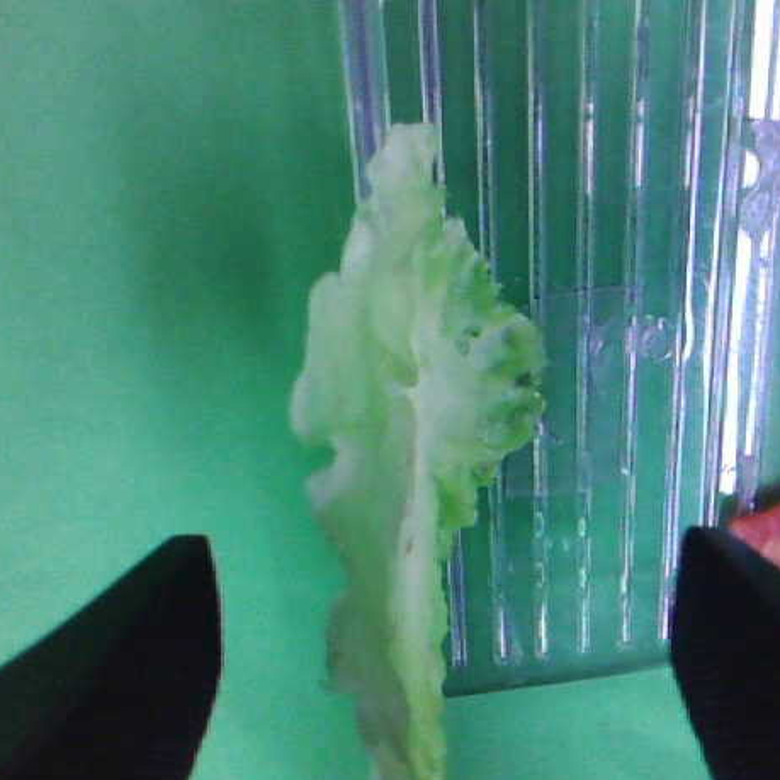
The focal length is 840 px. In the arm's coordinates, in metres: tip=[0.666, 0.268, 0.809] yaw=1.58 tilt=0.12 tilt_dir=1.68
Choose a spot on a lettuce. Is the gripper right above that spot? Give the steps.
Lettuce: at (381, 395)
Spot straight below the gripper: (397, 393)
Error right in the picture ≈ -0.009 m
Error up in the picture ≈ 0.033 m
Picture right, in the arm's axes = (cos(yaw), sin(yaw)) = (cos(1.58), sin(1.58)) = (-0.009, 1.000)
Picture up, in the arm's axes = (-sin(yaw), cos(yaw)) = (-1.000, -0.009)
Move = error right * picture right + error up * picture up = -0.009 * (-0.009, 1.000) + 0.033 * (-1.000, -0.009) = (-0.033, -0.009) m
New position = tip + move = (0.666, 0.268) + (-0.033, -0.009) = (0.633, 0.259) m
Length of the move = sqrt((-0.033)^2 + (-0.009)^2) = 0.034 m
Lined up (within 0.02 m)? 0.034 >= 0.02, so no
